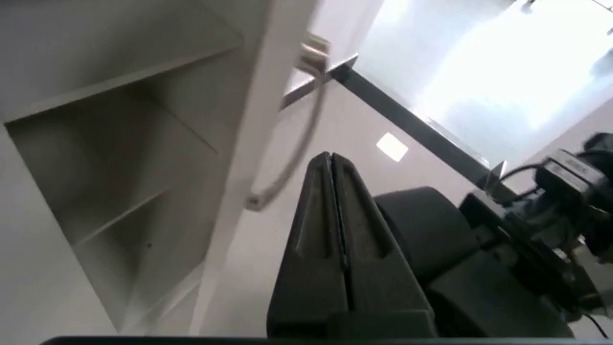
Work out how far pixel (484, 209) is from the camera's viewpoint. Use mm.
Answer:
About 320 millimetres
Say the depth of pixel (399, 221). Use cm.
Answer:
About 28.5 centimetres
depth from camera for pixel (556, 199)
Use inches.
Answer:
About 11.1 inches
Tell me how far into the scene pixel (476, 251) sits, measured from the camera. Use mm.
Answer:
About 297 millimetres
